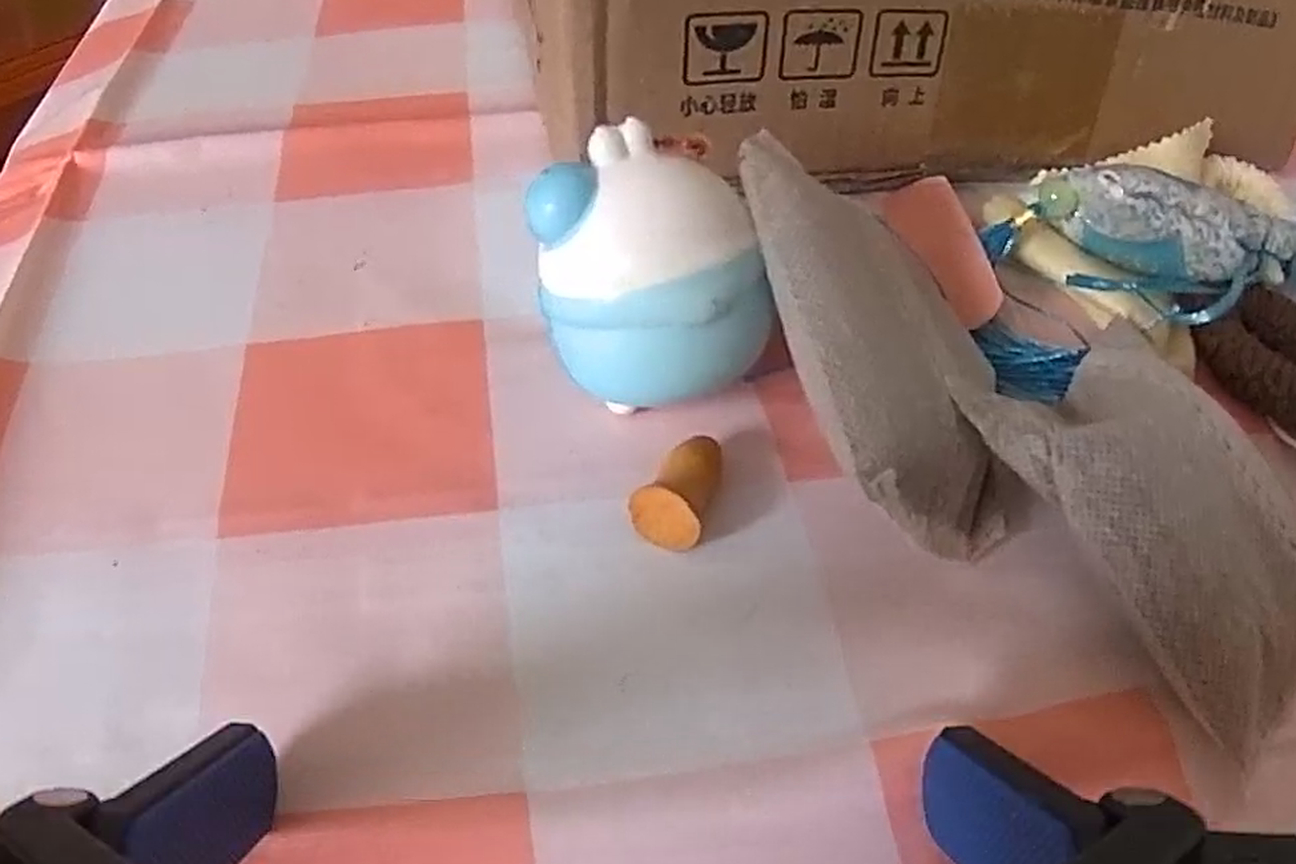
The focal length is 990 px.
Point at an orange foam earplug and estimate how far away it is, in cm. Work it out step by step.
Position in the image: (680, 494)
Edge pixels: (656, 546), (694, 436)
Span in the image = √((694 − 656)² + (546 − 436)²) = 116 px
True span ≈ 2.2 cm
Distance = focal length × true span / span in the image = 990 × 2.2 / 116 = 18.8 cm
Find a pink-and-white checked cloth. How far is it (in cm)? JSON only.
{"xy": [345, 404], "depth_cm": 20.3}
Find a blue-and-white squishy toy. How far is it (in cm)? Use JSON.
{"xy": [644, 270], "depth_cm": 17.1}
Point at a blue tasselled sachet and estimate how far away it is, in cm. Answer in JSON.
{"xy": [1130, 220], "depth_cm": 19.6}
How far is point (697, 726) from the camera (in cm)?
15.6
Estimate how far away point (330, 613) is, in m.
0.170
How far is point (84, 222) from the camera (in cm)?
24.2
